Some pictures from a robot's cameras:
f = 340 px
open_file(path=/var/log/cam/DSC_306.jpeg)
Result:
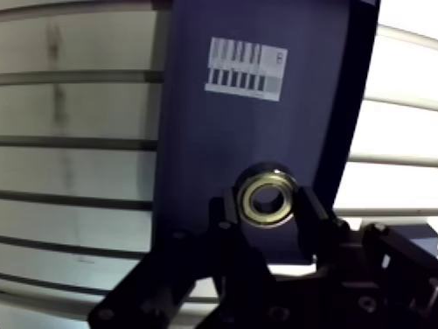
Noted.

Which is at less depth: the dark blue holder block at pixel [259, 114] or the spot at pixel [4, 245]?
the dark blue holder block at pixel [259, 114]
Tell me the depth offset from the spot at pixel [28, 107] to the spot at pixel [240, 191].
-50 millimetres
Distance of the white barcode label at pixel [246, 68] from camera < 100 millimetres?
no
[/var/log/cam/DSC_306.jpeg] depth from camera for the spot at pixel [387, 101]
235 millimetres
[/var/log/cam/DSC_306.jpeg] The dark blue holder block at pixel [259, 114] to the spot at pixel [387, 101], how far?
106 millimetres
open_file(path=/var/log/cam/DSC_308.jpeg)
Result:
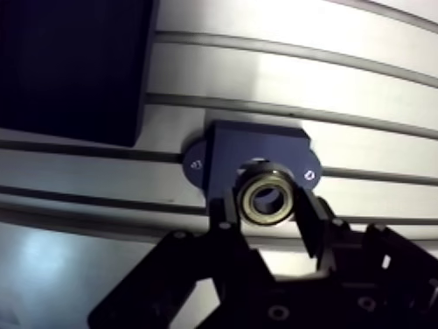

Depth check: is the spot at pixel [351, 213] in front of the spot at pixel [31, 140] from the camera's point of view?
no
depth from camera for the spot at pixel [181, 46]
243 millimetres
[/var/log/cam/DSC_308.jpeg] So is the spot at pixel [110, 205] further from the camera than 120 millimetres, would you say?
yes
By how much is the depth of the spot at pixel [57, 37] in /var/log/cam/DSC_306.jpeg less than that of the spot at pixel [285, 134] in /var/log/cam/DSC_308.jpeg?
52 millimetres
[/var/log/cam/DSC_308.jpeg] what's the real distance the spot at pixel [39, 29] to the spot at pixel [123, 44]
73 millimetres
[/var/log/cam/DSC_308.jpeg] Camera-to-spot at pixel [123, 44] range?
233 millimetres
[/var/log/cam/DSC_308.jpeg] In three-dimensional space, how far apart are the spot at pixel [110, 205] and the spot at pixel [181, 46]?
158 millimetres
